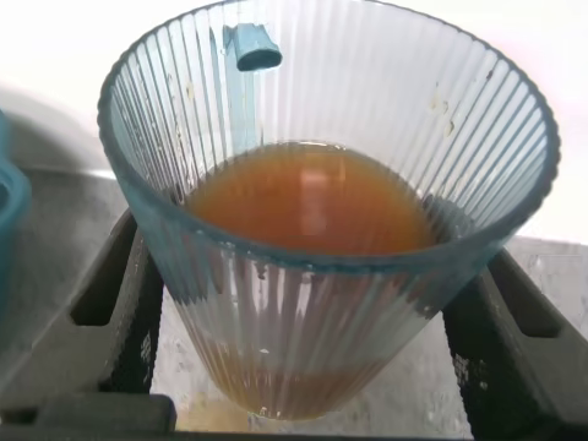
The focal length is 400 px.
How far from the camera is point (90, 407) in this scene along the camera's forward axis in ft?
0.20

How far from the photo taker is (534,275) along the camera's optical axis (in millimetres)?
284

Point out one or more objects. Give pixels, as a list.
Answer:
- cup (326, 208)

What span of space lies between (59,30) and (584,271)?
37.7cm

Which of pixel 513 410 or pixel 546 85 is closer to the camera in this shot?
pixel 513 410

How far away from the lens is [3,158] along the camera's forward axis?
19.2 centimetres

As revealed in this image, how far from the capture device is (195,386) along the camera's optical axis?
0.21 m

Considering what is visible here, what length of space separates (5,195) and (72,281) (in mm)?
79

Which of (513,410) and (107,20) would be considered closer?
(513,410)

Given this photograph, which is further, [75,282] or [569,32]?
[75,282]

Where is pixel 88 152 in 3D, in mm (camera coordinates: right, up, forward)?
(-154, 51, 288)

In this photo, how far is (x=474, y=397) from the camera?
9.1 centimetres

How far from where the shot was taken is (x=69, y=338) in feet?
0.24

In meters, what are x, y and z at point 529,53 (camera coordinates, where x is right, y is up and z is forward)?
(0.121, 0.086, 0.214)

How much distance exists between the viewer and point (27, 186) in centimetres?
18.5

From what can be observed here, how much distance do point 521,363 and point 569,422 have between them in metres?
0.01

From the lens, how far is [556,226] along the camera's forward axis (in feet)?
0.98

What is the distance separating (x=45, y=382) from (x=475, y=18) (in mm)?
231
